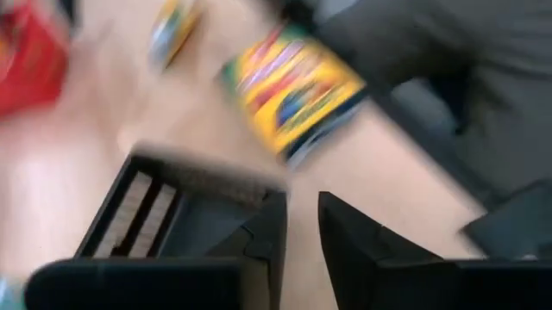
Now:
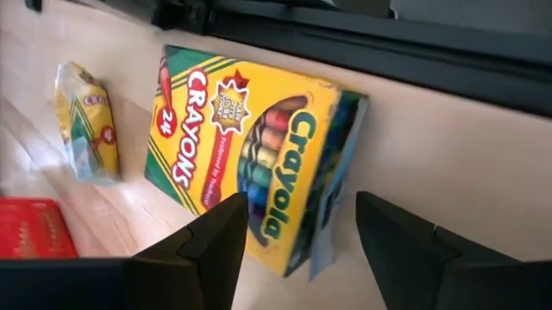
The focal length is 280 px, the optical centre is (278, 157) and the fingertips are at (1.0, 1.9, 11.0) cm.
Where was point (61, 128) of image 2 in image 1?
[161, 15]
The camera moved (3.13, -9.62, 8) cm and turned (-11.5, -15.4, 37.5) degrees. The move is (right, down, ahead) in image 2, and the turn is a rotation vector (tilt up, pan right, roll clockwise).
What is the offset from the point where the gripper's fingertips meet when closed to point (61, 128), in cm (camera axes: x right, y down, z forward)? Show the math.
In image 1: (161, 15)
Lens distortion: small
Without the rotation = (161, 15) rotated by (11.5, 15.4, -37.5) degrees = (155, 42)
Parallax in x = 155 - 61 = 94 px
Pixels from centre = 155 - 278 = -123 px
Depth = (focal length * move right - pixels from centre * move ahead) / parallax = (280 * 3.13 - (-123) * 8) / 94 = (876.4 - (-984)) / 94 = 1860.4 / 94 = 19.8 cm
Right of the camera ≈ -15.5 cm
Down from the camera ≈ -2.1 cm
Offset = (right, down, depth) - fingertips = (-15.5, -2.1, 19.8) - (1.0, 1.9, 11.0) = (-16.5, -4.0, 8.8) cm
Between the fingers? no
